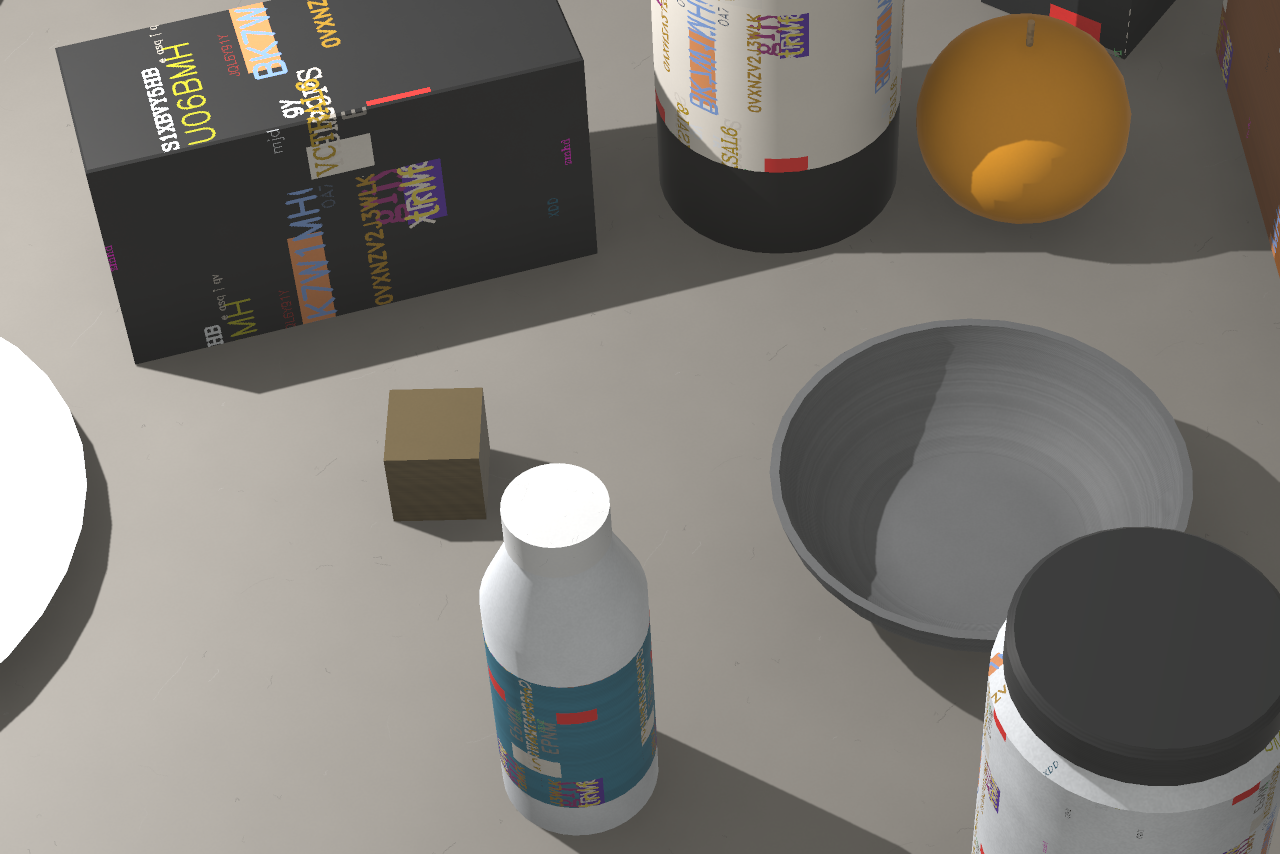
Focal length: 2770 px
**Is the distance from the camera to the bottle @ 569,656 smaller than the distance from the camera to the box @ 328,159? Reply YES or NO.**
YES.

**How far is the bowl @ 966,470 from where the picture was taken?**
92 centimetres.

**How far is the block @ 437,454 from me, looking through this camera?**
90 centimetres.

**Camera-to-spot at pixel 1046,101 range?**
95 centimetres.

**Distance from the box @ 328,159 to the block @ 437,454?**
11 centimetres.

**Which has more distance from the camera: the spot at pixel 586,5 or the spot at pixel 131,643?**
The spot at pixel 586,5.

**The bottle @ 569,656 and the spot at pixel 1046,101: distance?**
30 centimetres.

